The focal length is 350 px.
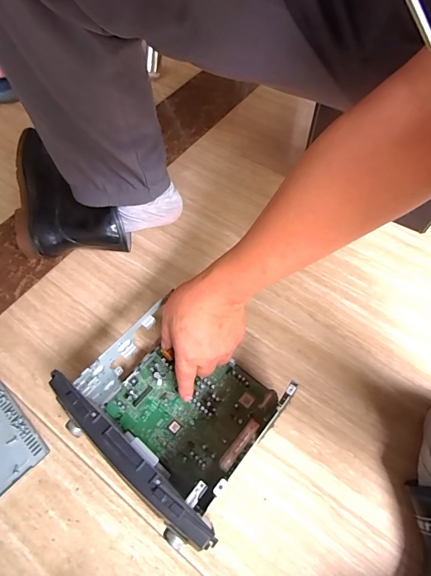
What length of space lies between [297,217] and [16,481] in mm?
439

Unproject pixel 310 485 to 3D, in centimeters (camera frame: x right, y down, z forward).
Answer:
(11.1, 22.9, 40.3)

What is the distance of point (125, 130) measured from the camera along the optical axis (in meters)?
0.406

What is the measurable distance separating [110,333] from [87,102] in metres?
0.298

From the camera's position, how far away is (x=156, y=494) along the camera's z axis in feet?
0.961

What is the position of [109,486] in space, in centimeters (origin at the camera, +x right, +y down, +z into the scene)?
(-12.4, 23.3, 40.7)

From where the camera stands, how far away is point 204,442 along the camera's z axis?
1.353 feet

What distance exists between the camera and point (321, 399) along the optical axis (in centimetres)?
45.0

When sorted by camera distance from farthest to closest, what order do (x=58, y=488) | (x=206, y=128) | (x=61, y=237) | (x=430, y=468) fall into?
(x=206, y=128) → (x=61, y=237) → (x=58, y=488) → (x=430, y=468)

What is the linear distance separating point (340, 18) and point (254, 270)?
224mm

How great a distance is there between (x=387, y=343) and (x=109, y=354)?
376 mm

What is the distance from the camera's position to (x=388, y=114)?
0.785 ft

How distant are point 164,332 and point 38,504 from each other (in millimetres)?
249

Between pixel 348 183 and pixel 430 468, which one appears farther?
pixel 430 468

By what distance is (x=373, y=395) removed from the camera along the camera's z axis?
454mm

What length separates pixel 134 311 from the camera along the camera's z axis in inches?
20.46

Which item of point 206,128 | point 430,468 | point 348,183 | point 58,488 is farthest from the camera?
point 206,128

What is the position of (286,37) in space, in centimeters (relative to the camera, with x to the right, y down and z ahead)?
(6.3, -22.3, 30.9)

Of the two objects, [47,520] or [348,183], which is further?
[47,520]

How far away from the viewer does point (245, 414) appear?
428 millimetres

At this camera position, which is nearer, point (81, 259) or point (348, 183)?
point (348, 183)

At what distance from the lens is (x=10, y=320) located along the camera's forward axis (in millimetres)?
522
